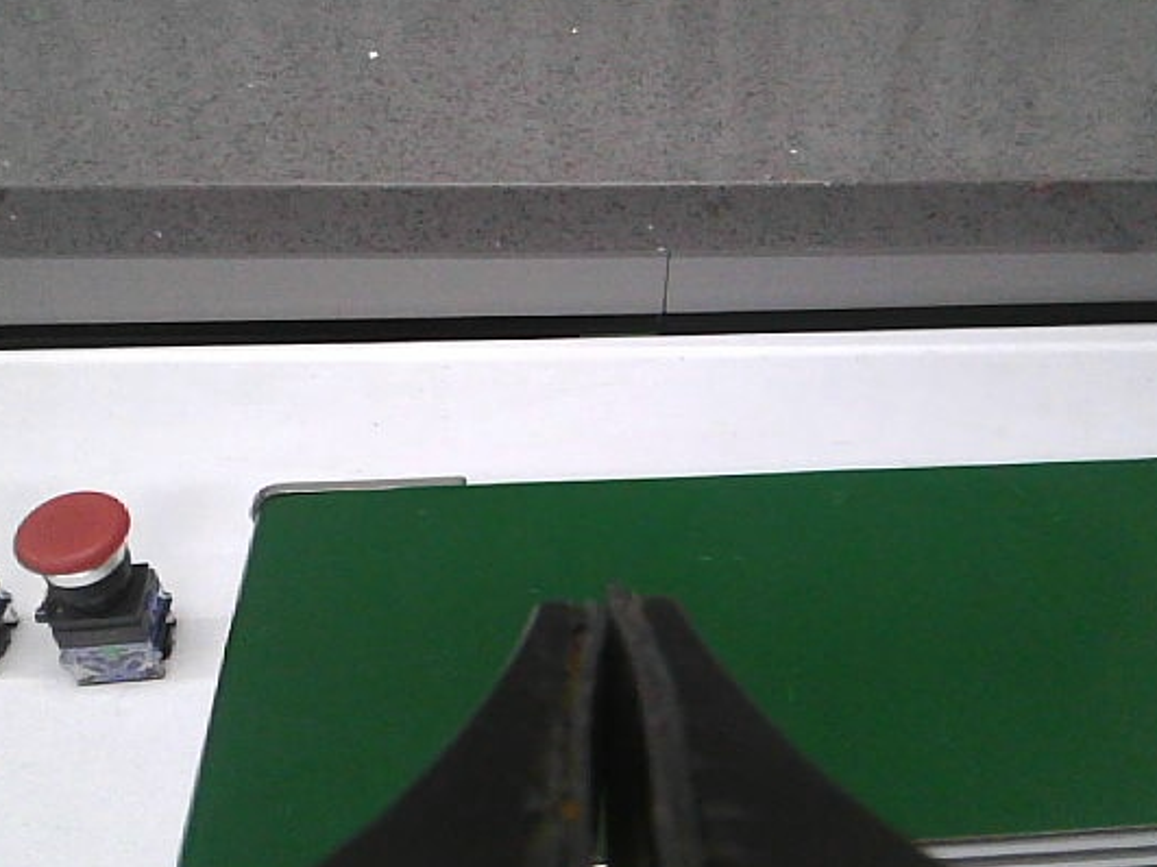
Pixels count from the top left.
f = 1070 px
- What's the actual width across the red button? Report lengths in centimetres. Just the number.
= 3.8
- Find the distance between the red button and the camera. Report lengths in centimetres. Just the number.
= 38.2
